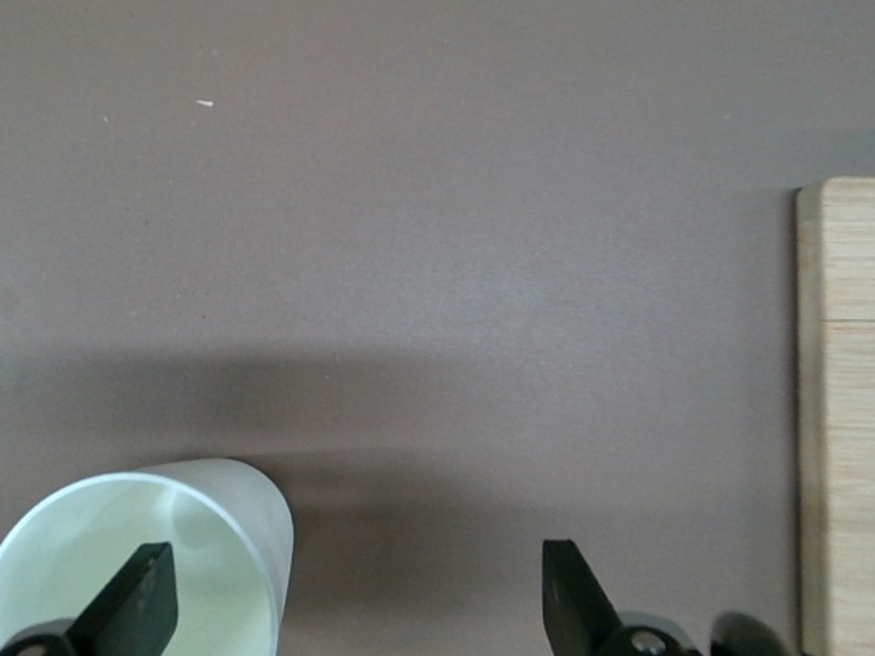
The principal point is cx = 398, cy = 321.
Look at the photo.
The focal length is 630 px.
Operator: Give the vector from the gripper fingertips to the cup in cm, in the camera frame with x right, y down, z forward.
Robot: (-5.1, 4.6, 4.7)
